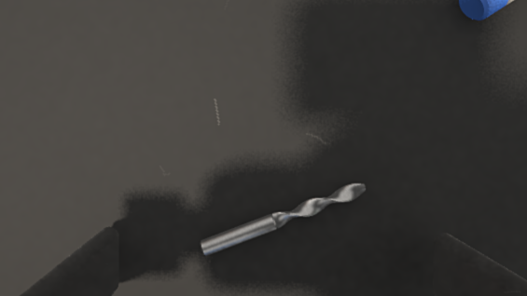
Question: Quick one: depth of the drill bit?
Answer: approximately 12.6 centimeters

Question: If we only count the gripper's forward direction, how far is point (35,23) from the fingertips?
Answer: approximately 0.5 centimeters

Question: What is the distance that the fingertips are from point (364,90)?
Answer: approximately 6.8 centimeters

Question: How much space is there between your fingertips and point (265,252)?
Answer: approximately 0.6 centimeters

Question: Tell me whether point (35,23) is left or right of the end effector.
Answer: left

